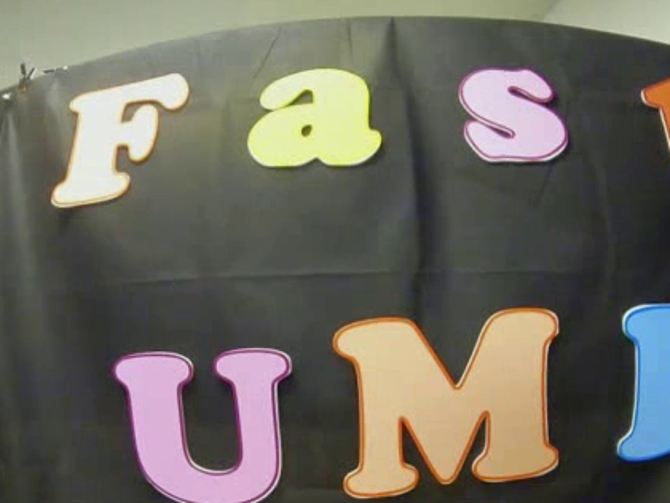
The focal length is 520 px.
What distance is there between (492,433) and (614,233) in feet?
1.395

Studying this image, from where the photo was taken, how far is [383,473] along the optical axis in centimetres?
69.6

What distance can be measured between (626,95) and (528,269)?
472mm

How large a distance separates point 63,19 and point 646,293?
176.0cm

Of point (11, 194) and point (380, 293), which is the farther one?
point (11, 194)

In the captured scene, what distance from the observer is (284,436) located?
726 mm

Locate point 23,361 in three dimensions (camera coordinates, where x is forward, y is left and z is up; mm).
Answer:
(792, 574, -199)

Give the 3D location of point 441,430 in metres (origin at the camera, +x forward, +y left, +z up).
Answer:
(0.707, -0.163, -0.297)

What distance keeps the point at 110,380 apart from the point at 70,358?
0.094 metres

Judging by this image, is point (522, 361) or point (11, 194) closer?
point (522, 361)

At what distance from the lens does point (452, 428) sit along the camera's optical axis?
70.7cm

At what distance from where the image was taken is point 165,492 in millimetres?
713

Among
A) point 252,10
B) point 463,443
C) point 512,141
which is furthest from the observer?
point 252,10

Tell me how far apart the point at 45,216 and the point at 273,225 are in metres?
0.453

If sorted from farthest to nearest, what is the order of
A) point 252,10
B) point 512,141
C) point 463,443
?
point 252,10 > point 512,141 > point 463,443

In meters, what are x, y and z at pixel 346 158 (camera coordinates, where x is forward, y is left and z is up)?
(0.843, -0.021, 0.177)

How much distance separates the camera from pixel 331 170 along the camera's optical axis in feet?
2.736

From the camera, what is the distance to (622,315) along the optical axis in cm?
73.3

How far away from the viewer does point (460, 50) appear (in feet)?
2.906

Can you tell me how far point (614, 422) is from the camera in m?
0.694

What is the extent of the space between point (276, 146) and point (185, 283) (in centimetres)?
30.4

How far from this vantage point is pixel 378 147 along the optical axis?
84.4cm

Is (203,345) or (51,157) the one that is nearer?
(203,345)
